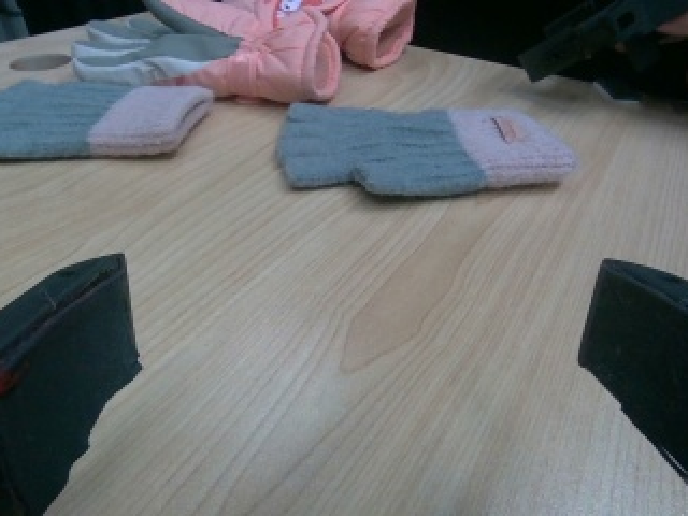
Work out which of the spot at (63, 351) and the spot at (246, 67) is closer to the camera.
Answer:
spot at (63, 351)
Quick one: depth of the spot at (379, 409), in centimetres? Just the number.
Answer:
14.6
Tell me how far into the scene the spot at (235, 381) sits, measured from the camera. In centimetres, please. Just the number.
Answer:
15.0
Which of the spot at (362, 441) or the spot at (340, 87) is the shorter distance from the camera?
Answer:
spot at (362, 441)
